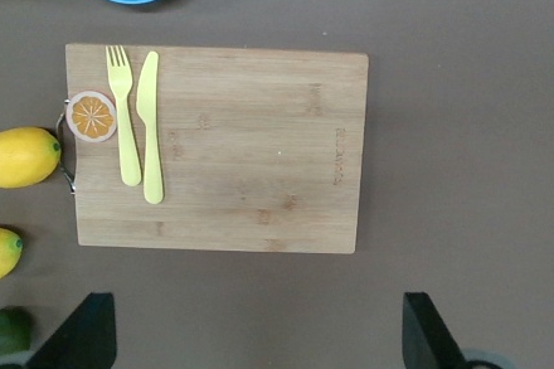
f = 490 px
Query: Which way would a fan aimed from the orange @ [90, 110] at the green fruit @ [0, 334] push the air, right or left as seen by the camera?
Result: left
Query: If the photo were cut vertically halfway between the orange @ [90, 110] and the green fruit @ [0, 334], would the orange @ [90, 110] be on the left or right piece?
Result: right
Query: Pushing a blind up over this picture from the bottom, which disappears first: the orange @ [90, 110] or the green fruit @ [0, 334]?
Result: the green fruit
